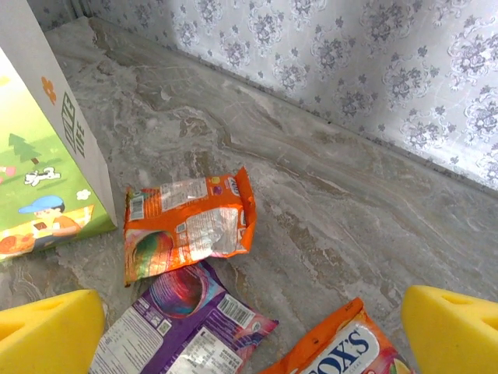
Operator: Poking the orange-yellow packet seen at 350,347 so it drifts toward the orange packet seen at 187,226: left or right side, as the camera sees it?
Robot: Right
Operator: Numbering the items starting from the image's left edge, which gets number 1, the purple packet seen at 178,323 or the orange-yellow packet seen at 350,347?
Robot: The purple packet
